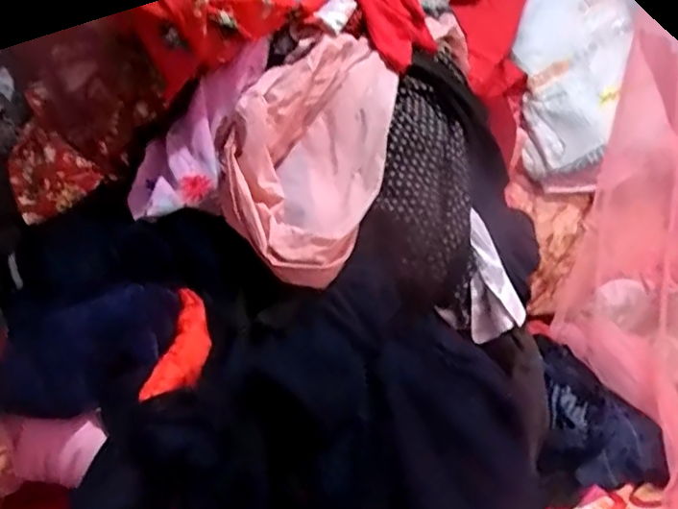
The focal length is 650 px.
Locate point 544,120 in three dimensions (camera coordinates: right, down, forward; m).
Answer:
(0.480, -0.312, 1.521)

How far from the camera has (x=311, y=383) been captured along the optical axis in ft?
2.50

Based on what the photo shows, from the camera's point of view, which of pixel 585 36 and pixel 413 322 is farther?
pixel 585 36

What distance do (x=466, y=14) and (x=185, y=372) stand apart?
119.9 centimetres

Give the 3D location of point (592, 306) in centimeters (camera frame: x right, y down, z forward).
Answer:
(47.8, 9.9, 123.2)

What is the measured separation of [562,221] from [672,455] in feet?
2.23

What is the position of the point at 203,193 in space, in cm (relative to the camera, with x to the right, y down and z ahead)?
(-16.8, -7.5, 80.6)

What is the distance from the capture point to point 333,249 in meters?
0.73

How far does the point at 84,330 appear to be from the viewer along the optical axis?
83.7 centimetres

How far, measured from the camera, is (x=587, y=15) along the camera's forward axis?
1511 mm

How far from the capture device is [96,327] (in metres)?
0.84

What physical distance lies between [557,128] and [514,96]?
0.14 m

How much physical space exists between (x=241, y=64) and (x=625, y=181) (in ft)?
3.24

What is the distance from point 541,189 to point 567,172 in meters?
0.09

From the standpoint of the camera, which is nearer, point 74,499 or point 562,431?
point 74,499

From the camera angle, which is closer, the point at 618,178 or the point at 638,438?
the point at 638,438

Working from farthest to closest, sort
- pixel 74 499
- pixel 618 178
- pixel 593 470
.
pixel 618 178 → pixel 593 470 → pixel 74 499

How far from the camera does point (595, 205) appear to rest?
1434 mm

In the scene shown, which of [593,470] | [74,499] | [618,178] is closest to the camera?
[74,499]

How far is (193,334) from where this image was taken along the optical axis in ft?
2.43

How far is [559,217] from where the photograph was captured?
1460 mm

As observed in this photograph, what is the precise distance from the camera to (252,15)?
2.694 feet

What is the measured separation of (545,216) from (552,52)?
1.476 feet
